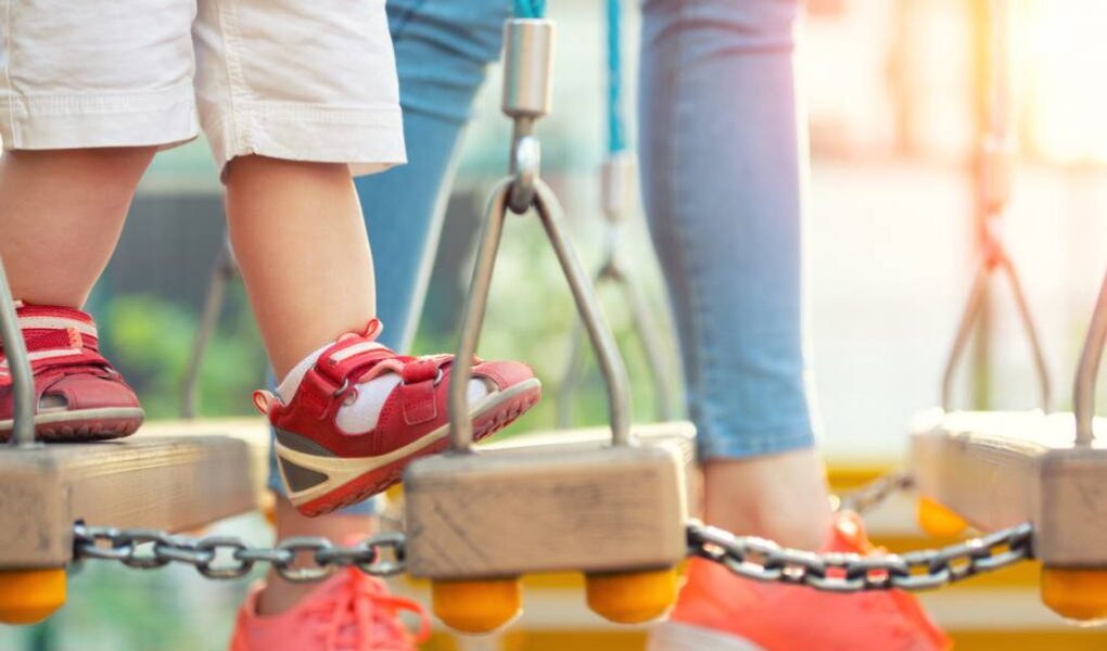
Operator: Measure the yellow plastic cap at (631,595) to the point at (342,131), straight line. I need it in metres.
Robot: 0.346 metres.
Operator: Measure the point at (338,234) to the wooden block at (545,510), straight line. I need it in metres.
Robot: 0.276 metres.
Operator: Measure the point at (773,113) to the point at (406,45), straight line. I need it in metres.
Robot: 0.275 metres.
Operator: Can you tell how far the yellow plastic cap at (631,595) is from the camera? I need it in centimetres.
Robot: 112.2 centimetres.
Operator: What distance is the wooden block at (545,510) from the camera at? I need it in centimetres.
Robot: 110.4 centimetres.
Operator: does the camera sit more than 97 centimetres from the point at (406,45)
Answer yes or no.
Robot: Yes.
